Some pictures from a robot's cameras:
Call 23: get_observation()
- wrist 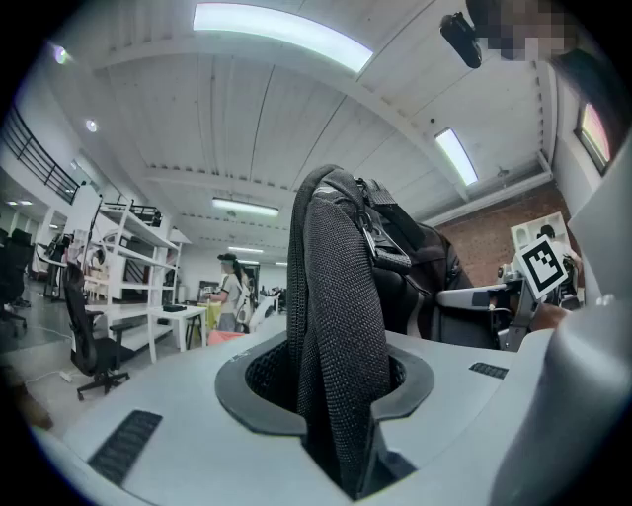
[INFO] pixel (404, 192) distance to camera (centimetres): 261
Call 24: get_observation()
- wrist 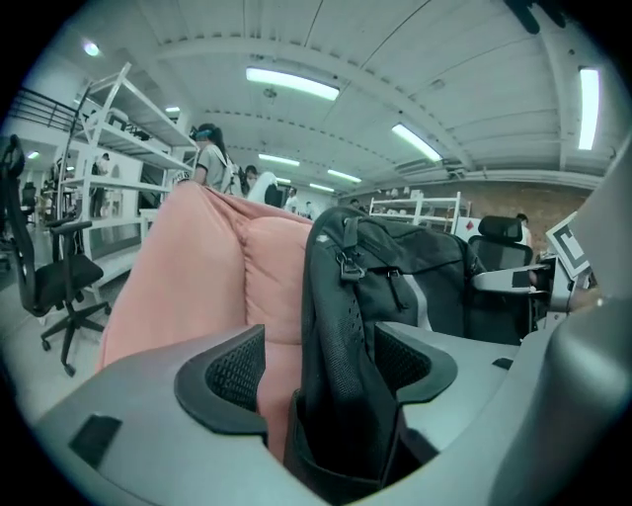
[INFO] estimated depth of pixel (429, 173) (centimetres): 300
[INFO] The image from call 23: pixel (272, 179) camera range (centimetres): 235
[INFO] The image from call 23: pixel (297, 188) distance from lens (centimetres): 262
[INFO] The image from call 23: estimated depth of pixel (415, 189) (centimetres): 248
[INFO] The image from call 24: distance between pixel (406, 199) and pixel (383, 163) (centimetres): 128
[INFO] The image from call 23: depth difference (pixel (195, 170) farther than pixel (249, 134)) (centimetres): 42
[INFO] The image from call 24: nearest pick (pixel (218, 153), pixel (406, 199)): pixel (218, 153)
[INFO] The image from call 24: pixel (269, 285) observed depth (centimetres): 21
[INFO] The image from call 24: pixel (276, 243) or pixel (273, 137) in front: pixel (276, 243)
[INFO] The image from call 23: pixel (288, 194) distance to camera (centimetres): 267
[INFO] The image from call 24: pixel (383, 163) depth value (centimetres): 386
